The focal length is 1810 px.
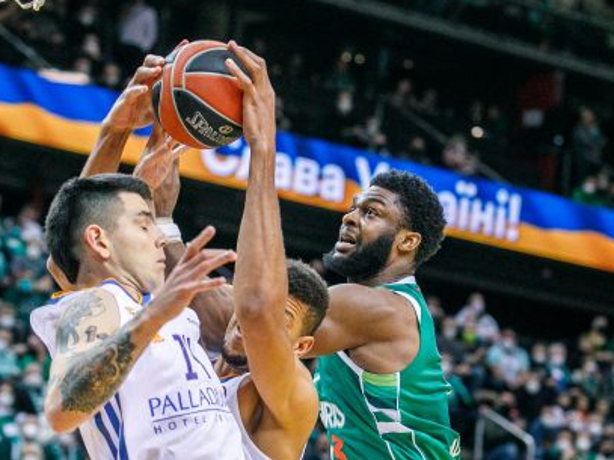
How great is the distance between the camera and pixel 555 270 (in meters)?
29.6

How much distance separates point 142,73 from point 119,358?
1592 mm

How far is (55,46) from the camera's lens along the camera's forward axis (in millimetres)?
25760

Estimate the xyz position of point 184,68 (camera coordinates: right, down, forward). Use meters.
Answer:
(-0.41, -0.54, 6.09)

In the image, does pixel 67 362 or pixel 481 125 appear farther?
pixel 481 125

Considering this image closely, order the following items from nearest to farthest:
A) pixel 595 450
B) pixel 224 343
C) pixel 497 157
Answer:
1. pixel 224 343
2. pixel 595 450
3. pixel 497 157

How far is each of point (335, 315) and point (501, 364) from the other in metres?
18.5

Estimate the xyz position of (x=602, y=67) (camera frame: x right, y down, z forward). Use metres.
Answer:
(5.10, -2.81, 31.39)

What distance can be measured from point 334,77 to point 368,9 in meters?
1.33

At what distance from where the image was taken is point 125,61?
26.8 metres

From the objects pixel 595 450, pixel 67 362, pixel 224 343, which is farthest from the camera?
pixel 595 450

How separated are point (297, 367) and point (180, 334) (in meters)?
0.41

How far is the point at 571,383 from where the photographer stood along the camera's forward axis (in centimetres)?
2591

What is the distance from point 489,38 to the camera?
30.1 m

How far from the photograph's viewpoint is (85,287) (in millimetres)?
5883

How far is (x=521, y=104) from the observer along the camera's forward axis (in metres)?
32.7

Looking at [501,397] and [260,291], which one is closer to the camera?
[260,291]

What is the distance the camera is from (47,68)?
24929 mm

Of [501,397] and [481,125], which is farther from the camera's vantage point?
[481,125]

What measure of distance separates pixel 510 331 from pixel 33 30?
8.72m

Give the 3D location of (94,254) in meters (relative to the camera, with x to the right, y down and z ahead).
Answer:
(-0.69, 0.08, 5.84)

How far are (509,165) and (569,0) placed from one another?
3.95 metres

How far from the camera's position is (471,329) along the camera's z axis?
25.9 metres
